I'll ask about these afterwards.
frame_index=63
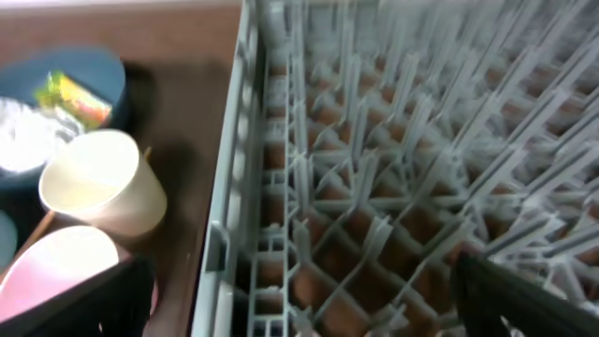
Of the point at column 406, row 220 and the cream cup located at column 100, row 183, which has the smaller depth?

The cream cup located at column 100, row 183

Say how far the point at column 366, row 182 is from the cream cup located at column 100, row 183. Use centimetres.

About 21 cm

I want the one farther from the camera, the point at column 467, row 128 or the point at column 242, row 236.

The point at column 467, row 128

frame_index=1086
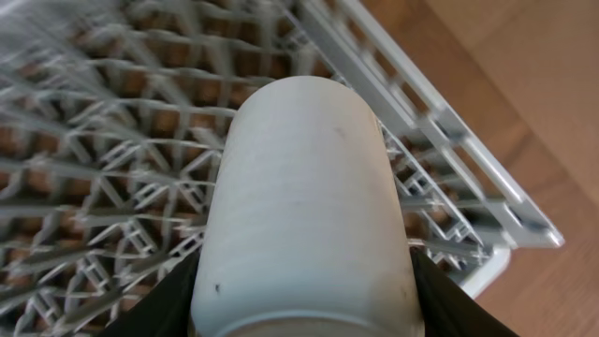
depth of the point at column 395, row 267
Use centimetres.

About 8 cm

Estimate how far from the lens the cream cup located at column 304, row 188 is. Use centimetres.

About 8 cm

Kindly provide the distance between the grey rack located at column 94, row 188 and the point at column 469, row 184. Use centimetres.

About 36 cm

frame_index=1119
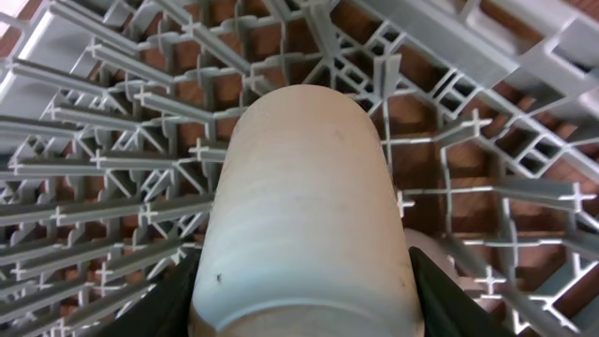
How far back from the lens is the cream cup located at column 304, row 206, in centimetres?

About 8 cm

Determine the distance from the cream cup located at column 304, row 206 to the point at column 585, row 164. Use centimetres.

About 22 cm

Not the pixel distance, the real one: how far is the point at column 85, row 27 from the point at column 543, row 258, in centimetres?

About 39 cm

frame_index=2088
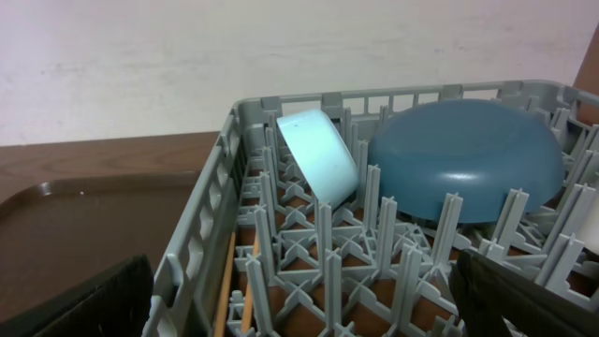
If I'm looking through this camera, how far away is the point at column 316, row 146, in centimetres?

About 29 cm

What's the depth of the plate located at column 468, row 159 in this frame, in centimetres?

About 28 cm

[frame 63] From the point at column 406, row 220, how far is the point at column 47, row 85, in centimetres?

About 46 cm

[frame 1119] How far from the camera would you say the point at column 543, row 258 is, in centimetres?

About 21 cm

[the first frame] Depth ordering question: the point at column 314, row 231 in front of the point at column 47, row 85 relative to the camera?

Yes

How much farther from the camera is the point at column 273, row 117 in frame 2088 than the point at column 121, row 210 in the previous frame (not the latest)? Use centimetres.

18 cm

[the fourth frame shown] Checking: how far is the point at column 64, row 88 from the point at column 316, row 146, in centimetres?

About 54 cm

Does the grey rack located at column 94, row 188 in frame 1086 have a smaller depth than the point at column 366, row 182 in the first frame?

No

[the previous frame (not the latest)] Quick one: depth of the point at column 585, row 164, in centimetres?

About 20 cm

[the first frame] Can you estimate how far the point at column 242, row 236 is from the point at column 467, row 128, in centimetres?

About 23 cm

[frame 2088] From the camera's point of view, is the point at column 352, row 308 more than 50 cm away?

No

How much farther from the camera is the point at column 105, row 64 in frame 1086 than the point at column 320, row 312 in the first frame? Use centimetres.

6 cm

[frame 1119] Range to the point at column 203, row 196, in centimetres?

About 26 cm

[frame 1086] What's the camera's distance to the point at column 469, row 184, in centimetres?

About 27 cm

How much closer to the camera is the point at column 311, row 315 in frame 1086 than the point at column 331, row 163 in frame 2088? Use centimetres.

23 cm

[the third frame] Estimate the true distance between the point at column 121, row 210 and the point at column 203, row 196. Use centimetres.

About 8 cm

